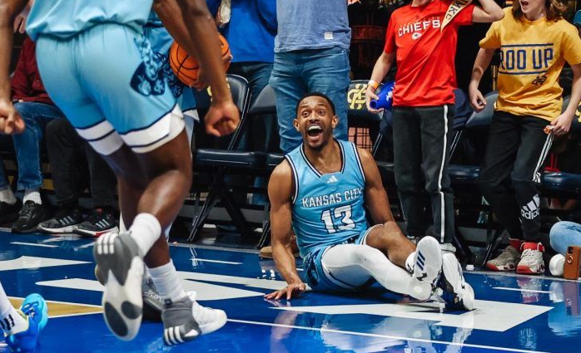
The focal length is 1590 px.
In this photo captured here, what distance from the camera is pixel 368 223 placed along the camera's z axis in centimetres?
904

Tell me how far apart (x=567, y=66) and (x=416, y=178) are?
256 centimetres

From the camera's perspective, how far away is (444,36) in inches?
366

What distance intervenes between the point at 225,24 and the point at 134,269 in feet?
19.4

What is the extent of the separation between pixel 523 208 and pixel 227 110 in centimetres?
423

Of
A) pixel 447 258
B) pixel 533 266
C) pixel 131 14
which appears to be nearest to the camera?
pixel 131 14

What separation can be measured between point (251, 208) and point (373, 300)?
112 inches

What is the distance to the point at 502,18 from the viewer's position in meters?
9.54

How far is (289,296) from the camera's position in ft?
25.5

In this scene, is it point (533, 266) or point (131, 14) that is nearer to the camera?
point (131, 14)

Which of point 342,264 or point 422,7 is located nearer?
point 342,264

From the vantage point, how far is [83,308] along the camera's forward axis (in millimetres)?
7600

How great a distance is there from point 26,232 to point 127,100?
566 centimetres

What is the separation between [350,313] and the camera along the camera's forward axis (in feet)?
24.7

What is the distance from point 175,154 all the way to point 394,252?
103 inches

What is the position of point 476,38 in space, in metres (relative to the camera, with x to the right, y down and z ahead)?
(1.29, -0.96, 11.02)

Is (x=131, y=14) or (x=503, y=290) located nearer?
(x=131, y=14)

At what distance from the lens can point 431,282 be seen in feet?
24.5

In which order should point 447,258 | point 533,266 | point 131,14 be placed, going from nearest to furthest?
point 131,14, point 447,258, point 533,266

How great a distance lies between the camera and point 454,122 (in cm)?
966

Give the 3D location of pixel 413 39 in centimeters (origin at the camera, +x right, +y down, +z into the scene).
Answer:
(72, -81, 932)

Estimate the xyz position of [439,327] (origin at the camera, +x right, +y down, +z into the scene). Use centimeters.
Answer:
(67, 68, 716)

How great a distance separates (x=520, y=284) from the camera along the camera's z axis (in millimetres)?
8665
